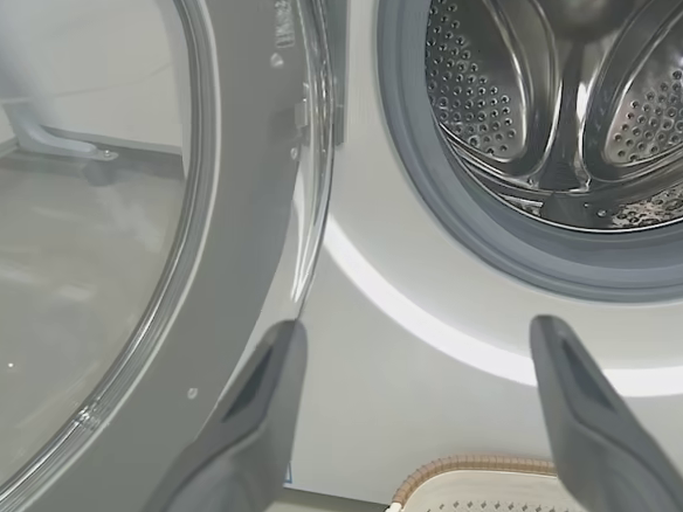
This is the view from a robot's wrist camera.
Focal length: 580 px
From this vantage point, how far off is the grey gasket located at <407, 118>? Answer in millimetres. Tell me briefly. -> The grey gasket located at <407, 118> sits 322 millimetres from the camera.
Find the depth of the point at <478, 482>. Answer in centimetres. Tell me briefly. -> The estimated depth of the point at <478, 482> from the camera is 42.7 centimetres.
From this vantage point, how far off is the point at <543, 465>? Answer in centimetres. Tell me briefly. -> The point at <543, 465> sits 41.6 centimetres from the camera.
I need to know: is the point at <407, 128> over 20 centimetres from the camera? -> yes
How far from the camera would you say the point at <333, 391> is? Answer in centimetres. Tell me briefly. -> From the lens, the point at <333, 391> is about 44.3 centimetres away.
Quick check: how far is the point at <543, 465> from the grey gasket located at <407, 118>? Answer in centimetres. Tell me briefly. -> Straight-line distance, the point at <543, 465> to the grey gasket located at <407, 118>: 27.2 centimetres.
